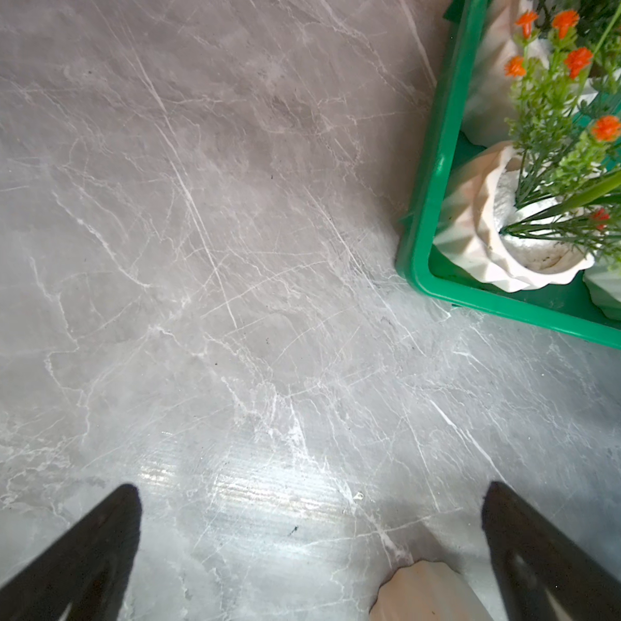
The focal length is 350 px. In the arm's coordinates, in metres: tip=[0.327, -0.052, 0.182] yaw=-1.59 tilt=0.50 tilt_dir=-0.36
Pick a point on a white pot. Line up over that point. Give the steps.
White pot: at (512, 264)
Spot straight below the gripper: (274, 376)
Error right in the picture ≈ 0.128 m
Error up in the picture ≈ 0.071 m
Picture right, in the arm's axes = (cos(yaw), sin(yaw)) = (cos(-1.59), sin(-1.59)) = (-0.019, -1.000)
Picture up, in the arm's axes = (-sin(yaw), cos(yaw)) = (1.000, -0.019)
Move = error right × picture right + error up × picture up = 0.128 × (-0.019, -1.000) + 0.071 × (1.000, -0.019) = (0.069, -0.129) m
Target = tip + move = (0.327, -0.052) + (0.069, -0.129) = (0.396, -0.181) m
Distance to move = √(0.069² + (-0.129)²) = 0.146 m
Lined up already (within 0.02 m)? 0.146 ≥ 0.02, so no
